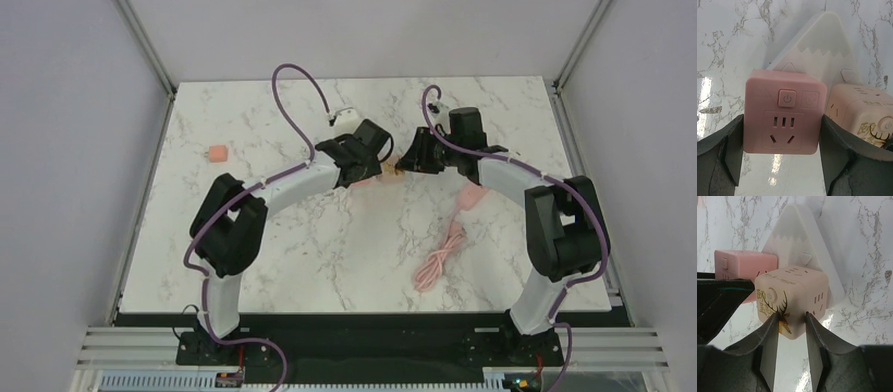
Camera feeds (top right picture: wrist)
From where the picture was taken, point column 731, row 153 is about 98 mm away.
Between the pink cube adapter at pixel column 782, row 119 and point column 823, row 182, the one that comes first in depth is the pink cube adapter at pixel column 782, row 119.
Between point column 785, row 193 and point column 742, row 28, the one lying at greater depth is point column 785, row 193.
Of point column 756, row 134 and point column 850, row 5, the more distant from the viewpoint is point column 850, row 5.
In camera coordinates, point column 761, row 8 has a depth of 201 mm.
The vector from point column 785, row 193 to the pink cube adapter at pixel column 782, row 119 has a length of 166 mm.
